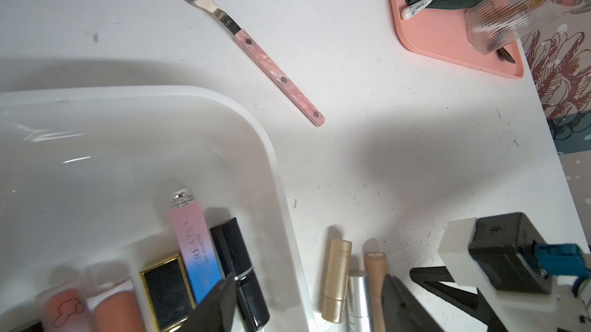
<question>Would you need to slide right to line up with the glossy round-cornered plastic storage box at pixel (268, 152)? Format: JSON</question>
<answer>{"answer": false}</answer>
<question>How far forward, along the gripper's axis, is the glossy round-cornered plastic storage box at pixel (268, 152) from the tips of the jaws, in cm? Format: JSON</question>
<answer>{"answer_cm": 7.3}</answer>
